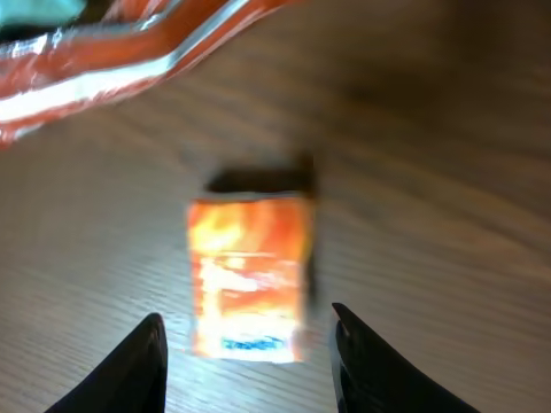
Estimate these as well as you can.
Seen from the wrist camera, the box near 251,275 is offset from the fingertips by 6 mm right.
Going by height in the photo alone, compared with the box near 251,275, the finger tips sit lower.
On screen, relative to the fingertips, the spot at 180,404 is lower.
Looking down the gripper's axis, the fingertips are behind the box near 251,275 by 51 mm.
